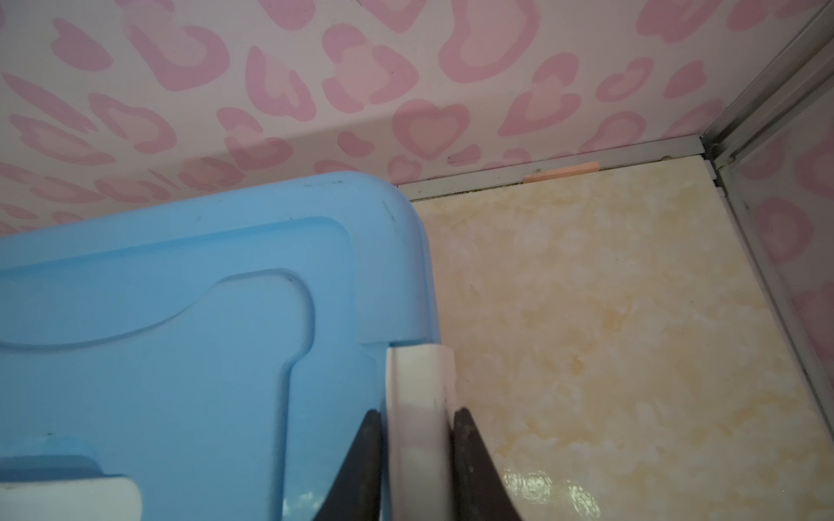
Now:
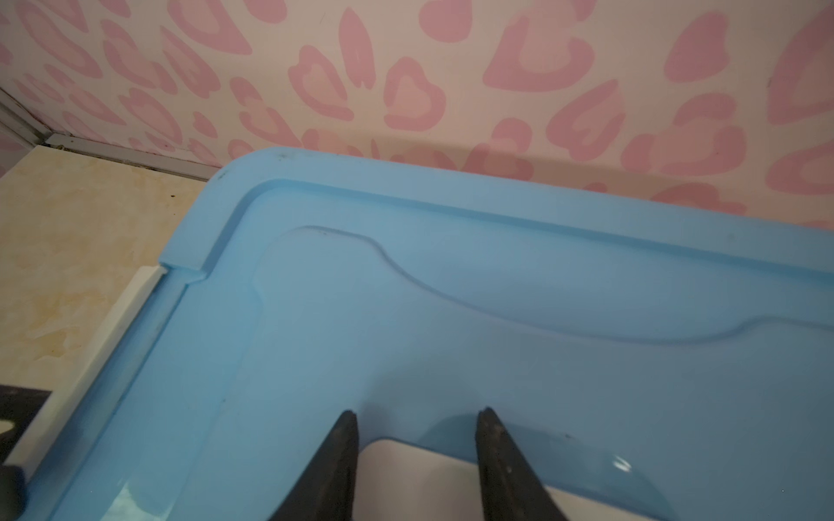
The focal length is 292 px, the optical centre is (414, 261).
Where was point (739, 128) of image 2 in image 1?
[382, 45]
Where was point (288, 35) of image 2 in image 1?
out of view
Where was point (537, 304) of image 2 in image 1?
[85, 303]
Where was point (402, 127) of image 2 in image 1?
[158, 150]
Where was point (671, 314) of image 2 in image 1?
[173, 273]
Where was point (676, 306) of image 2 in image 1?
[178, 264]
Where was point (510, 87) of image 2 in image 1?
[190, 84]
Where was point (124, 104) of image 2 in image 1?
out of view
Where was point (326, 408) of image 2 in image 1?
out of view
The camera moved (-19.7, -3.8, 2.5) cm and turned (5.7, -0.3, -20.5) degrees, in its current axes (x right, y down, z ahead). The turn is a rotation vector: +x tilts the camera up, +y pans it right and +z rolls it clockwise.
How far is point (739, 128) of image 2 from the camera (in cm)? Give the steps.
Match in image 1: (382, 45)
Lens distortion: small, but non-square pixels can throw off triangulation
Depth by eye: about 20.0 cm
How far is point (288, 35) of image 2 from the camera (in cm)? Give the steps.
Match in image 1: out of view, so can't triangulate
Depth by eye: about 23.9 cm
